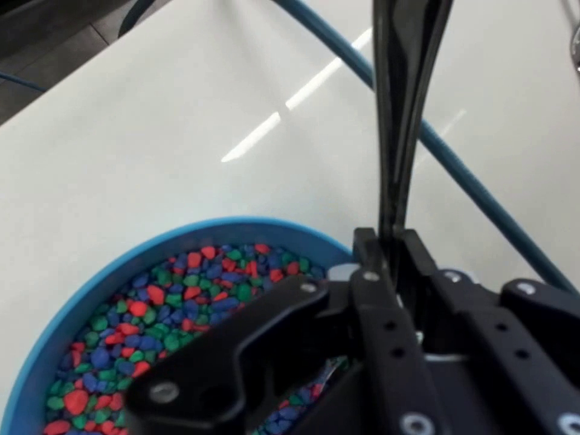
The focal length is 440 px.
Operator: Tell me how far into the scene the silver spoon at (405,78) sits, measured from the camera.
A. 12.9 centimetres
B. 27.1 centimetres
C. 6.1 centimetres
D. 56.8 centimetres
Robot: A
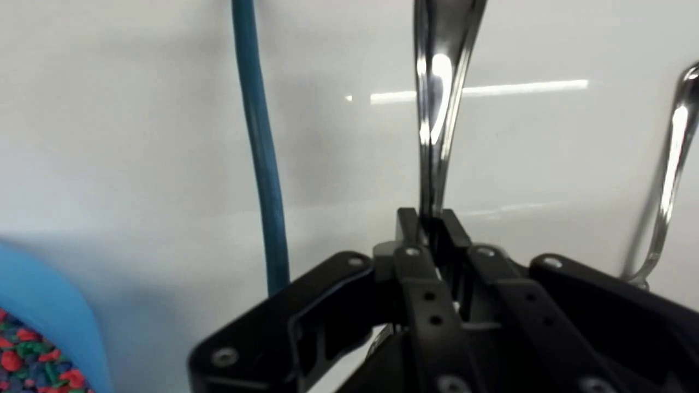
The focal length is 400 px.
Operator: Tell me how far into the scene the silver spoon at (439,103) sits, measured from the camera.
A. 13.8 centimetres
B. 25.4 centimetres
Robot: A
